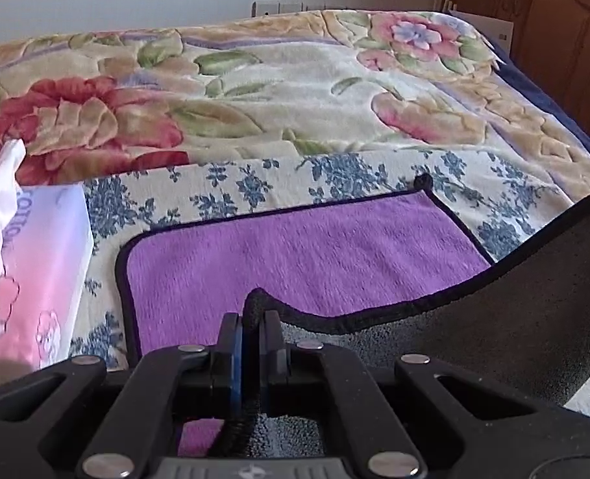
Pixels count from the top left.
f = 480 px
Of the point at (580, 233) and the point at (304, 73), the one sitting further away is the point at (304, 73).
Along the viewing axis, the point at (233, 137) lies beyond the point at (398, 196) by 11.3cm.
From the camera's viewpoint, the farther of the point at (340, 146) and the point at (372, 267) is the point at (340, 146).
